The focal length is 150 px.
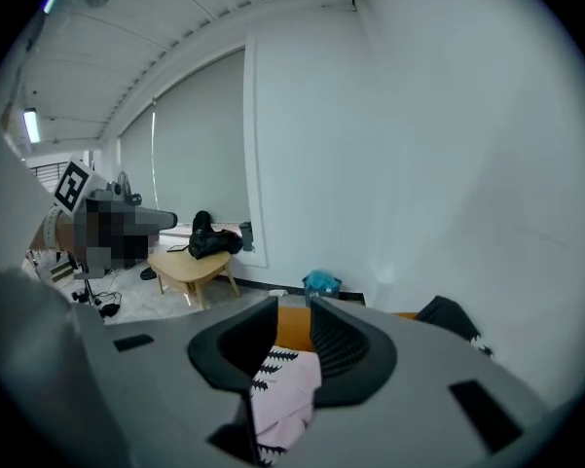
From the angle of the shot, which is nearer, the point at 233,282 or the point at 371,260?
the point at 371,260

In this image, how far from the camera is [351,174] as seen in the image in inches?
35.21

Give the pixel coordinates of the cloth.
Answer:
(284, 399)

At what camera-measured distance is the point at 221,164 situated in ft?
4.19

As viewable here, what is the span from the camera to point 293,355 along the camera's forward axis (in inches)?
18.17

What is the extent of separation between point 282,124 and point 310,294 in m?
1.27

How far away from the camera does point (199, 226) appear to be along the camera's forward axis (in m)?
1.44

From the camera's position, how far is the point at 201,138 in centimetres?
122.2

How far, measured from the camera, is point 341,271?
1.15 m

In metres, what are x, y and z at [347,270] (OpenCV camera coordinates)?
(0.439, 0.294, 1.136)

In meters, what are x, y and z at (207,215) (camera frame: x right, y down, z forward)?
(-0.931, -0.196, 1.479)

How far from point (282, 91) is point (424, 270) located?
4.550ft

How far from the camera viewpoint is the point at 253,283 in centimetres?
143.0

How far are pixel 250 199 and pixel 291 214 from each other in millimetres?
349

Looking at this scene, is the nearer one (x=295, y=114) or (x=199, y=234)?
(x=295, y=114)

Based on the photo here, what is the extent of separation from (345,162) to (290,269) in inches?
36.97

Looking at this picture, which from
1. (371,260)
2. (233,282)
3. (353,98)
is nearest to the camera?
(353,98)

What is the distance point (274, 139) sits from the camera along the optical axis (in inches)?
36.76
